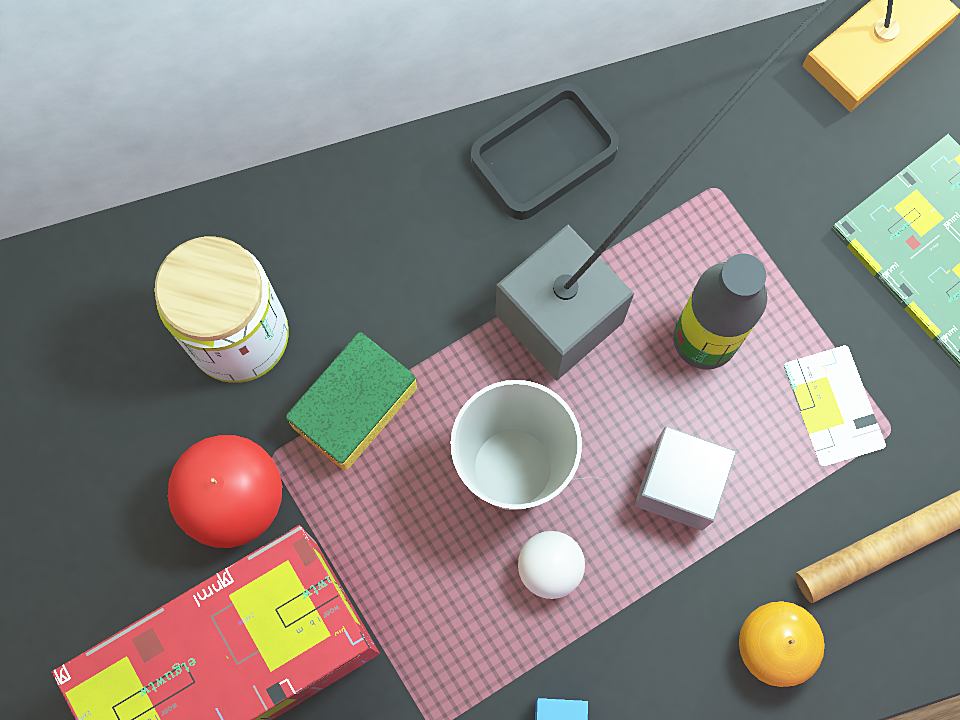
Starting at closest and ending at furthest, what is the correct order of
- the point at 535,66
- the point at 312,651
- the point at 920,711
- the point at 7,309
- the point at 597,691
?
the point at 312,651 → the point at 597,691 → the point at 7,309 → the point at 535,66 → the point at 920,711

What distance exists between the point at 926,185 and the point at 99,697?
739mm

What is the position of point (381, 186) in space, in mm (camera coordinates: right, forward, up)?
(-80, 1092, 141)

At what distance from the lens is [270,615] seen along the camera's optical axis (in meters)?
0.908

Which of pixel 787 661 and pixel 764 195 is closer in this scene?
pixel 787 661

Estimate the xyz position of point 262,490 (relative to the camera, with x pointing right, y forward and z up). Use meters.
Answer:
(-0.156, 0.964, -0.094)

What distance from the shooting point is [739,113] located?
43.66 inches

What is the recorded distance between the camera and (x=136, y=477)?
3.384ft

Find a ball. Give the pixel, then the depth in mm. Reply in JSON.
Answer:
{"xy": [551, 564], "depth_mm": 965}

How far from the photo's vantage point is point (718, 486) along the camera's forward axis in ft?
3.195

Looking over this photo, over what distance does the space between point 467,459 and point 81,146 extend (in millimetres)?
531

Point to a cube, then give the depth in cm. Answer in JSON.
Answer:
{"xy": [685, 478], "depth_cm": 97.5}

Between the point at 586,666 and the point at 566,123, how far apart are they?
436mm

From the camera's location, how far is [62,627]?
1.003 m

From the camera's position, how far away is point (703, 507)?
97.0cm

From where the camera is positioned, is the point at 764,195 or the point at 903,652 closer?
the point at 903,652

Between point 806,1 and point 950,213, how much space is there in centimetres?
46.4

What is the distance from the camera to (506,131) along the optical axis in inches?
42.90

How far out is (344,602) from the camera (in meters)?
0.918
